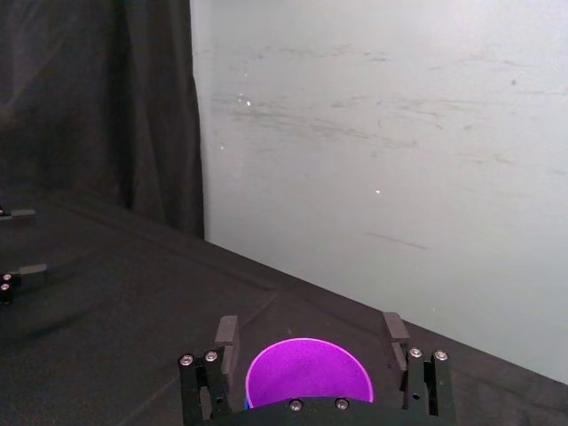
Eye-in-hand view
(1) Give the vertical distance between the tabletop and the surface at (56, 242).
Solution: 0.0cm
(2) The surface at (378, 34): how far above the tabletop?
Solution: 31.5cm
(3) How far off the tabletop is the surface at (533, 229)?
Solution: 3.9cm
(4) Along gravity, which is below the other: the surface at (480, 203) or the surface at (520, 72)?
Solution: The surface at (480, 203)
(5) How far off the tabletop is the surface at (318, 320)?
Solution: 0.0cm
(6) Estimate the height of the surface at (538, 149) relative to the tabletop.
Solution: 16.0cm
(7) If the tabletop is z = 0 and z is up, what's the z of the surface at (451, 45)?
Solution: 29.8cm
